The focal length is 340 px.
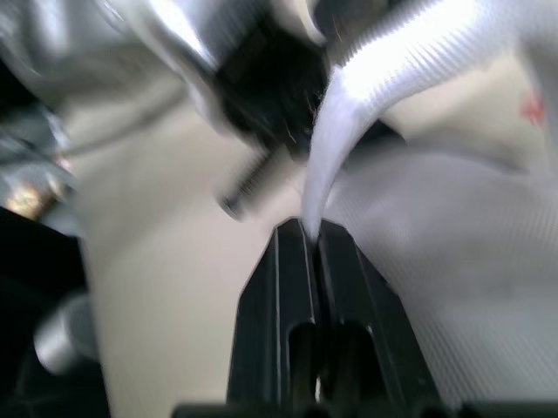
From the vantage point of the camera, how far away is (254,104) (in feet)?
0.424

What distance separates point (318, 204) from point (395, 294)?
27 millimetres

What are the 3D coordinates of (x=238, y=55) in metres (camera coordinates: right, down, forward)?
(-0.014, -0.057, 0.120)

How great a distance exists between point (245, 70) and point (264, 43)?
0.038 ft

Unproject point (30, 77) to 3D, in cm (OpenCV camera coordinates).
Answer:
(-12.2, -6.7, 16.5)

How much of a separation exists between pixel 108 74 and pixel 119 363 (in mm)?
153

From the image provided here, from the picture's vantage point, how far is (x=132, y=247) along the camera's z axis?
0.713ft

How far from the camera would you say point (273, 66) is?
0.126 m

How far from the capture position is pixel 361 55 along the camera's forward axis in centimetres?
6.4

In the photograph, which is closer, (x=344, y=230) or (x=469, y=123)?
(x=344, y=230)

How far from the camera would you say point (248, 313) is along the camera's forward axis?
0.063m

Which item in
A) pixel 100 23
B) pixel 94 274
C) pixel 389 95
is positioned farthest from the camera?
pixel 94 274

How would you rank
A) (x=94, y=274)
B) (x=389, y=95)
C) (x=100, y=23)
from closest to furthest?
(x=389, y=95), (x=100, y=23), (x=94, y=274)

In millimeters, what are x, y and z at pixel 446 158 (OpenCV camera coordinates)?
(70, -23, 139)

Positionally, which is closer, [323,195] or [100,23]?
[323,195]

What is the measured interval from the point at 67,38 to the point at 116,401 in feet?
0.590

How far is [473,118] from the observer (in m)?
0.163

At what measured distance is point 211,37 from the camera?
4.45 inches

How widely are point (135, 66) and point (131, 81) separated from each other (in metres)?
0.014

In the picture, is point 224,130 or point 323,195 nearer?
point 323,195

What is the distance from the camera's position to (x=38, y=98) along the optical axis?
181 millimetres

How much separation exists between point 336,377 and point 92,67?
0.178 m

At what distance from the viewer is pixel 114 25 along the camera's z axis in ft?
0.494
